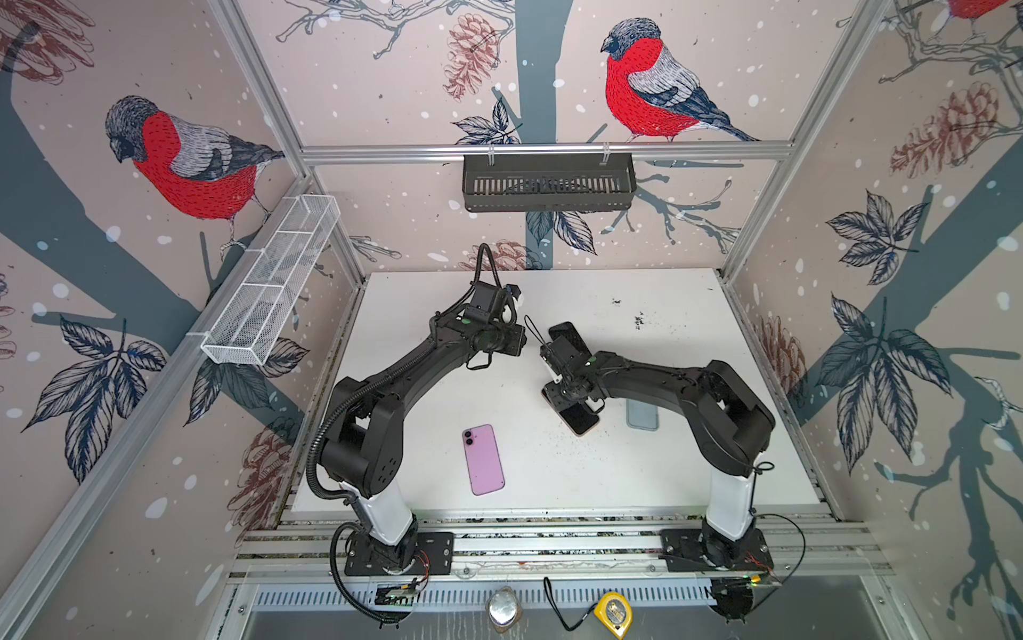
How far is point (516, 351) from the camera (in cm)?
80.1
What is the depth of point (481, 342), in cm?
66.8
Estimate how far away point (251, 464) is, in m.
0.80
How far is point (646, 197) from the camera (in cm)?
107.6
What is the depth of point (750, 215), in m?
1.10
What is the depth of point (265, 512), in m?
0.84
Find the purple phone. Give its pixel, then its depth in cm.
(484, 470), 85.5 cm
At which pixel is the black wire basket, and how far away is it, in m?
(489, 184), 0.958 m
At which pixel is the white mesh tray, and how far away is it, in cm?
(243, 333), 71.1 cm
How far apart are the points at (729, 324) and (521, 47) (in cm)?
89.2
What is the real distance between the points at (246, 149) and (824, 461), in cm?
143.5
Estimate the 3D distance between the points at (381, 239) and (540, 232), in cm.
48.2
